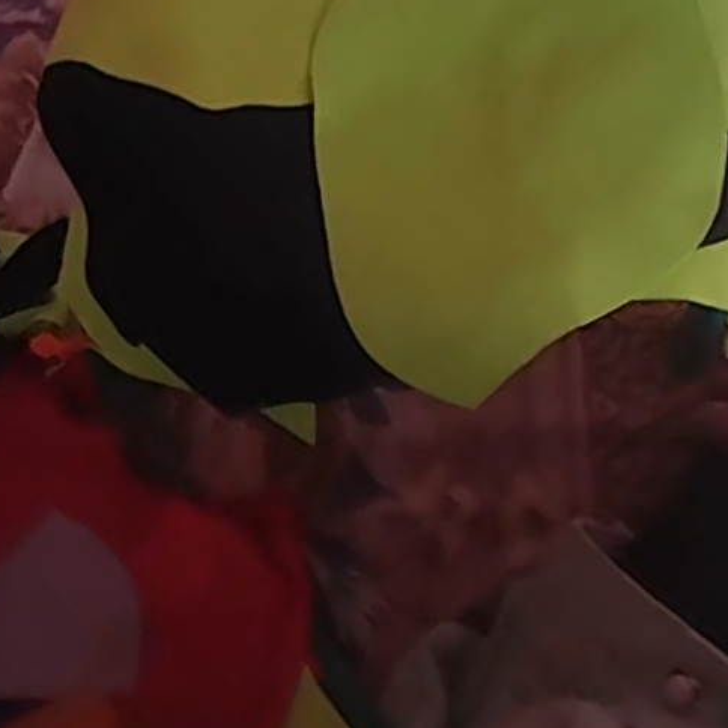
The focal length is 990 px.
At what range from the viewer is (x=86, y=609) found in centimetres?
50.9

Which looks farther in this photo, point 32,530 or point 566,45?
point 32,530

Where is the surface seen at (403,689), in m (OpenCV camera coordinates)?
(0.021, 0.174, 0.534)

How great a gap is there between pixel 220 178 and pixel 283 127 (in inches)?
1.25

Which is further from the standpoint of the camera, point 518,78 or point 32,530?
point 32,530

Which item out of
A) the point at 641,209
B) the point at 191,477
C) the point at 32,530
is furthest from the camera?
the point at 191,477

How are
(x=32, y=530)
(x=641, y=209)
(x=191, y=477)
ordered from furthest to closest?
(x=191, y=477)
(x=32, y=530)
(x=641, y=209)

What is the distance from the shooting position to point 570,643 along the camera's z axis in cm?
47.1

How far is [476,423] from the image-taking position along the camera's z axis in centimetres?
61.3

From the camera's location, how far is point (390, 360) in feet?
1.149

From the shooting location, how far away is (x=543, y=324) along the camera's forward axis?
0.337 metres

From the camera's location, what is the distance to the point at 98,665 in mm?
506

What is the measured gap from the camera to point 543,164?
0.354 m

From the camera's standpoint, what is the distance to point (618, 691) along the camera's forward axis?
0.452 meters

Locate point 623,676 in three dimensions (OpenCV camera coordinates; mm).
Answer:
(117, 141, 453)

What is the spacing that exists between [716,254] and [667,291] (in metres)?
0.024

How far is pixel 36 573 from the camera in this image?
509mm

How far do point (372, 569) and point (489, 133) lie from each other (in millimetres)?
309

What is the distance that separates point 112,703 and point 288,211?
29.4cm

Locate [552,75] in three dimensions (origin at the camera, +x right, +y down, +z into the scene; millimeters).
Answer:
(69, -105, 363)

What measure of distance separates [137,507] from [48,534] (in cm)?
4.7

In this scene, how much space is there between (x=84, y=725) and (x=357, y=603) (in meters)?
0.165
